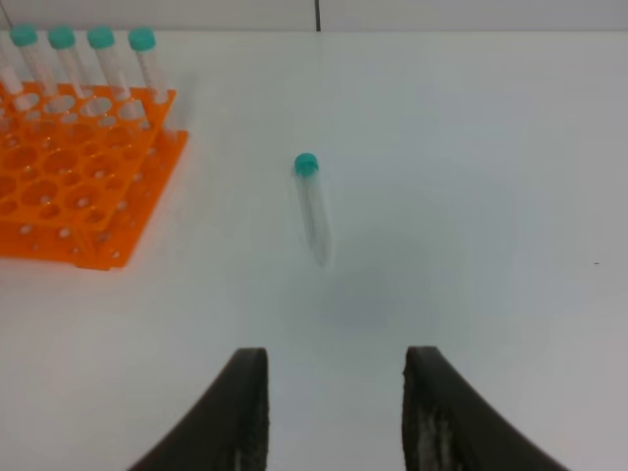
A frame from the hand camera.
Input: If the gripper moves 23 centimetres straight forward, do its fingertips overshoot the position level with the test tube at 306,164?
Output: no
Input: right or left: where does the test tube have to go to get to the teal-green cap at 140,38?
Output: left
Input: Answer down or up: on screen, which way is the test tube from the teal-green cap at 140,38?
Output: down
